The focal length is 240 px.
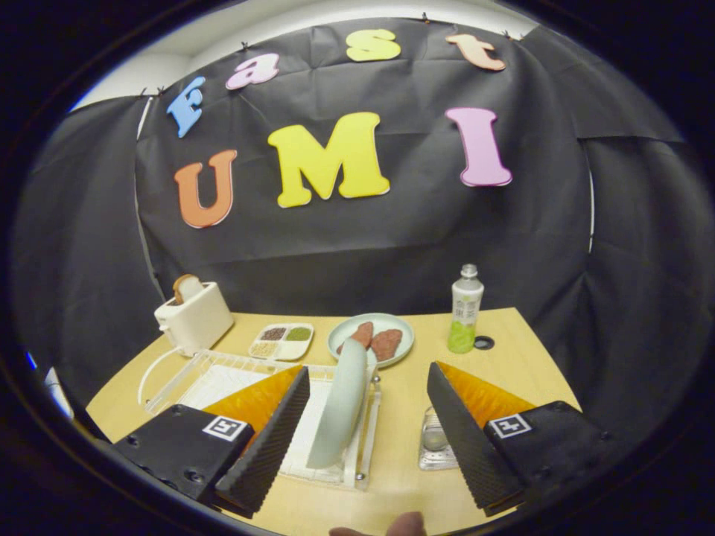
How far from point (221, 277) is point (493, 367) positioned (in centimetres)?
92.2

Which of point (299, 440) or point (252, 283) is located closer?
point (299, 440)

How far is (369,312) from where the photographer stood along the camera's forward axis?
30.84 inches

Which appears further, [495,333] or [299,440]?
[495,333]

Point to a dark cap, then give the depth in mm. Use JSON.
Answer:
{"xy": [483, 342], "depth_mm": 462}

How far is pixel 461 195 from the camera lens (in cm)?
61.7

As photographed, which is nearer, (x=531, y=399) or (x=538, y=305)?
(x=531, y=399)

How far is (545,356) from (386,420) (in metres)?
0.363

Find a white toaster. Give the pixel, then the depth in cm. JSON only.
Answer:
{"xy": [195, 316], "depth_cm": 51.3}

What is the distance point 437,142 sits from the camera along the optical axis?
57.3cm

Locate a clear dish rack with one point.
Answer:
(184, 380)

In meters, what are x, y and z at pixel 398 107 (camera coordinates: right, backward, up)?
(0.111, -0.548, 0.549)

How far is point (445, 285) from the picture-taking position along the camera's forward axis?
0.718 m

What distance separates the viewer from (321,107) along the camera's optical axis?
0.572m

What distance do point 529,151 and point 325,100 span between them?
66.3 centimetres

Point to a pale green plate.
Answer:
(342,406)

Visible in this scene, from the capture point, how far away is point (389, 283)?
2.430 feet

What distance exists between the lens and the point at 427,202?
0.641 meters

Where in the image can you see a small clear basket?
(433, 447)

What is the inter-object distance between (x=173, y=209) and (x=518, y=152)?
1.269 m

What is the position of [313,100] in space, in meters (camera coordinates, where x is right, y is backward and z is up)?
(-0.149, -0.563, 0.610)

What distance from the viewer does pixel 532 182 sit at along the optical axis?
55.2 cm
